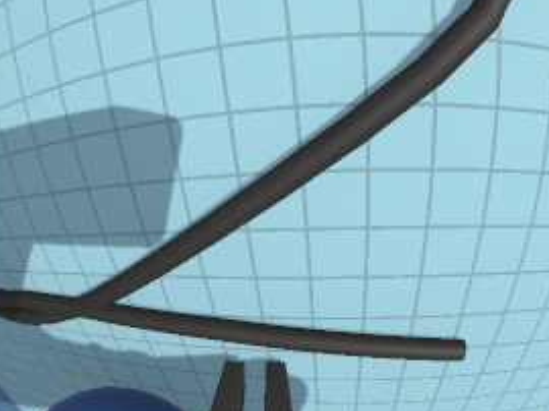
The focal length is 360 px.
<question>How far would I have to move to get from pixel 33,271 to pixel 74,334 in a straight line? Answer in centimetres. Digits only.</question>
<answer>3</answer>
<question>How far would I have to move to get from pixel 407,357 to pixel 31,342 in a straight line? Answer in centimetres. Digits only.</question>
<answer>14</answer>
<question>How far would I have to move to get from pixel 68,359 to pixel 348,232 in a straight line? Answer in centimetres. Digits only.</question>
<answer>12</answer>
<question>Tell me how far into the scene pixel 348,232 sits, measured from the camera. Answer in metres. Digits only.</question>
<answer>0.07</answer>
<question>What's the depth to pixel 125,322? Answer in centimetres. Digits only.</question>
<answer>9</answer>
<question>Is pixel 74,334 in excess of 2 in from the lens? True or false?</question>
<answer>True</answer>
